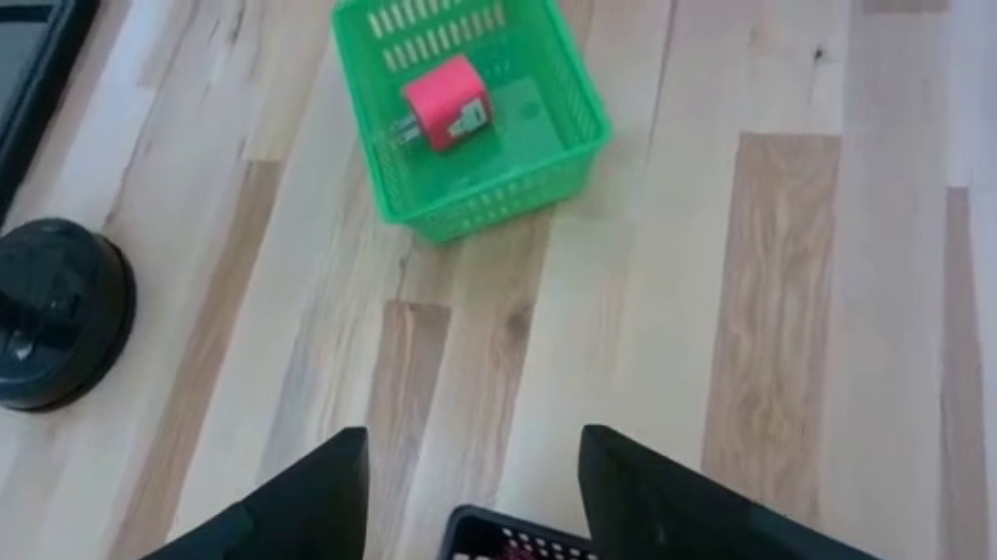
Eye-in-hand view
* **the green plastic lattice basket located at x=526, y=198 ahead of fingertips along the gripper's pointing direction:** 22.8 cm
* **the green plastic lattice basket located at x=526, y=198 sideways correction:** 4.2 cm right
